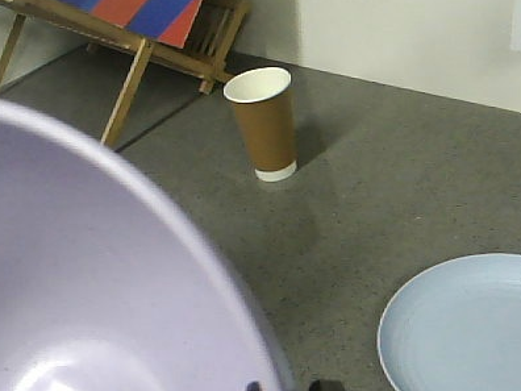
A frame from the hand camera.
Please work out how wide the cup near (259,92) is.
The cup near (259,92): about 68 mm.
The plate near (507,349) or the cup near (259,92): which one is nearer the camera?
Going with the plate.
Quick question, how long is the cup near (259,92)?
Around 146 mm long.
